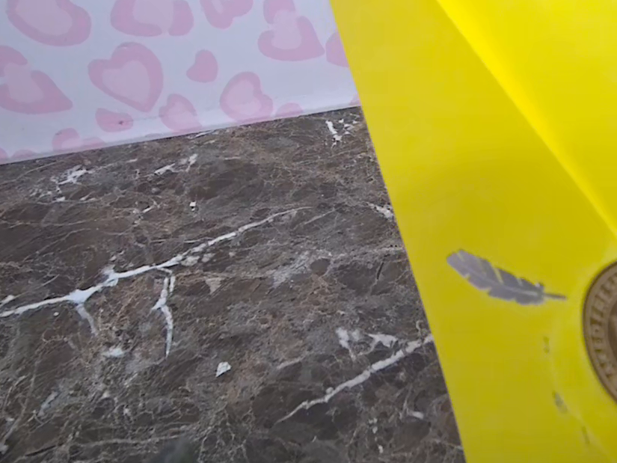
**Find the depth of the spot at pixel <161, 76>. Report lengths in cm. Return JSON.**
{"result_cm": 56.2}

**Estimate depth: the spot at pixel <6, 382>. Report lengths in cm. Return JSON.**
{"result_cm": 39.5}

**Does the spot at pixel <56, 256> sit beyond the 100cm mark from the camera? Return JSON.**
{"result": false}

**depth of the spot at pixel <279, 319>
Report lengths in cm. Return JSON.**
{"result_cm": 39.0}

